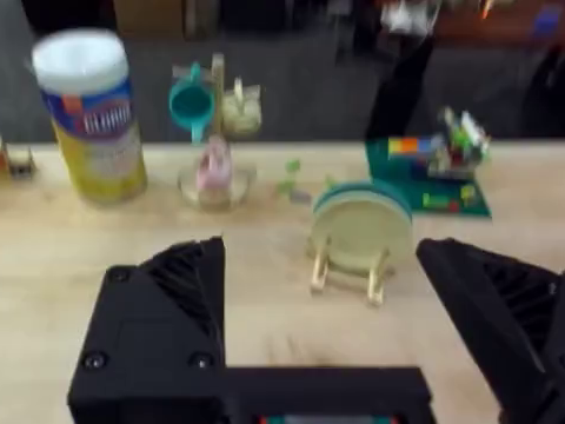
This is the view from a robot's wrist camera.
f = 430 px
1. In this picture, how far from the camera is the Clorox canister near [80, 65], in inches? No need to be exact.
19 in
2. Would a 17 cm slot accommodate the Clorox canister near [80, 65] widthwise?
yes
